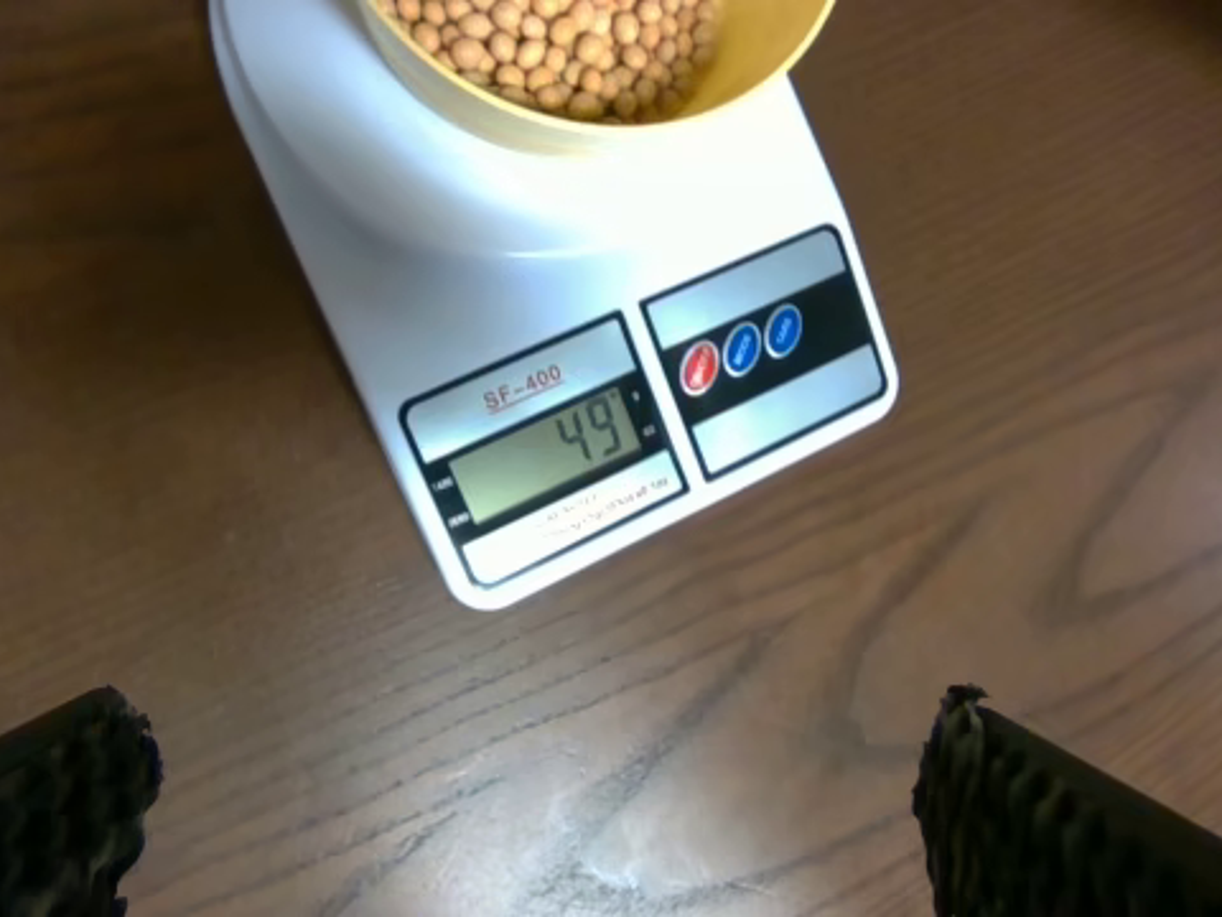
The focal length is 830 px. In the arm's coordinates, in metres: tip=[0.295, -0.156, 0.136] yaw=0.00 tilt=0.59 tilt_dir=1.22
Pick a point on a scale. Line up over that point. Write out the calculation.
Scale: at (604, 317)
Going straight down, the gripper lands at: (429, 622)
Offset right in the image ≈ 0.043 m
Offset up in the image ≈ 0.085 m
Image right, in the arm's axes = (cos(yaw), sin(yaw)) = (cos(0.00), sin(0.00)) = (1.000, 0.000)
Image up, in the arm's axes = (-sin(yaw), cos(yaw)) = (0.000, 1.000)
Move = offset right · image right + offset up · image up = 0.043 · (1.000, 0.000) + 0.085 · (0.000, 1.000) = (0.043, 0.085) m
Target = tip + move = (0.295, -0.156) + (0.043, 0.085) = (0.338, -0.071) m
Length of the move = √(0.043² + 0.085²) = 0.095 m
Lined up already (within 0.02 m)? 0.095 ≥ 0.02, so no
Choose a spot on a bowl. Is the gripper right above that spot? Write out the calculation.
Bowl: at (576, 138)
Going straight down, the gripper lands at: (429, 622)
Offset right in the image ≈ 0.019 m
Offset up in the image ≈ 0.106 m
Image right, in the arm's axes = (cos(yaw), sin(yaw)) = (cos(0.00), sin(0.00)) = (1.000, 0.000)
Image up, in the arm's axes = (-sin(yaw), cos(yaw)) = (0.000, 1.000)
Move = offset right · image right + offset up · image up = 0.019 · (1.000, 0.000) + 0.106 · (0.000, 1.000) = (0.019, 0.106) m
Target = tip + move = (0.295, -0.156) + (0.019, 0.106) = (0.314, -0.050) m
Length of the move = √(0.019² + 0.106²) = 0.108 m
Lined up (within 0.02 m)? 0.108 ≥ 0.02, so no
